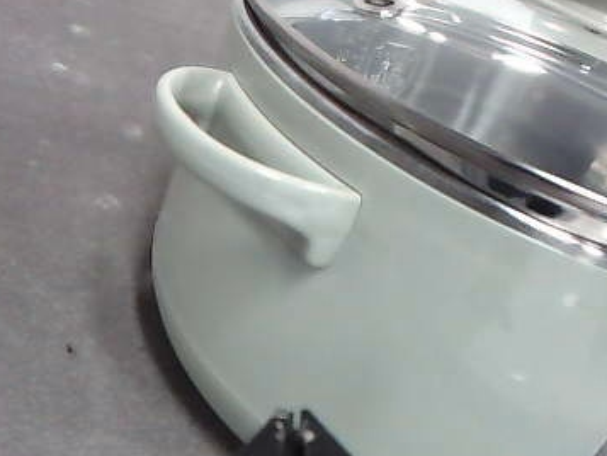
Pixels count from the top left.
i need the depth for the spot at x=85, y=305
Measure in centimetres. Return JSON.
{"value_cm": 31.6}
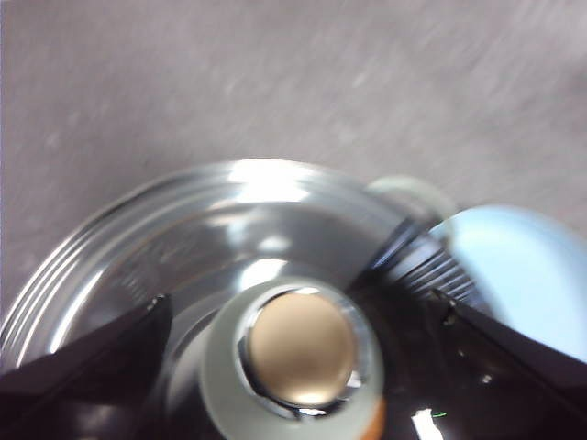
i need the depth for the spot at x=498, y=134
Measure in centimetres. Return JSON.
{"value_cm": 50.2}
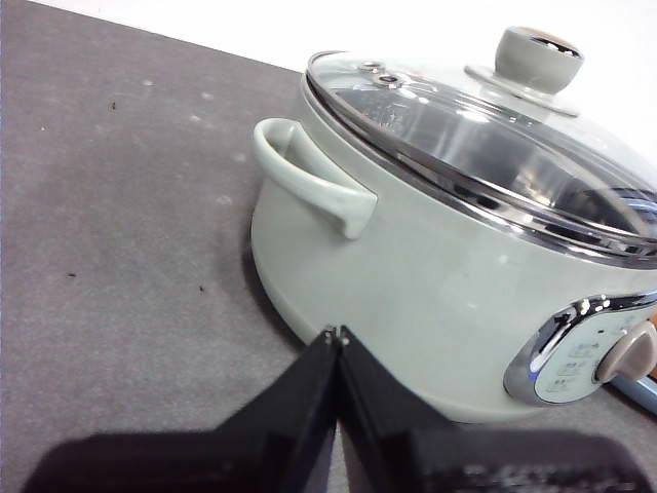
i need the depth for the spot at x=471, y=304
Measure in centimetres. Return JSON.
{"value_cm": 20.5}
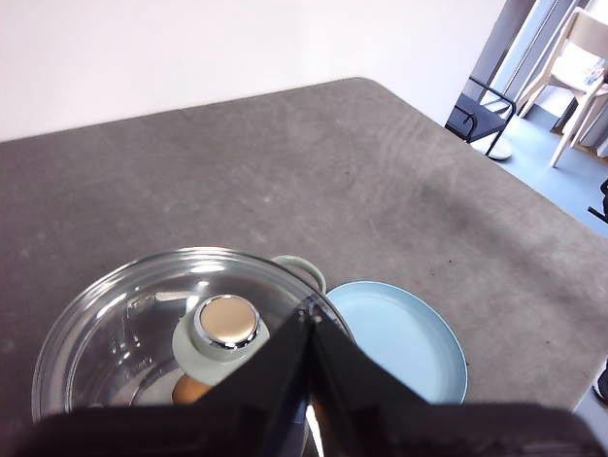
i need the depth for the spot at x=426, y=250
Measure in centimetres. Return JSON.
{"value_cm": 72.9}
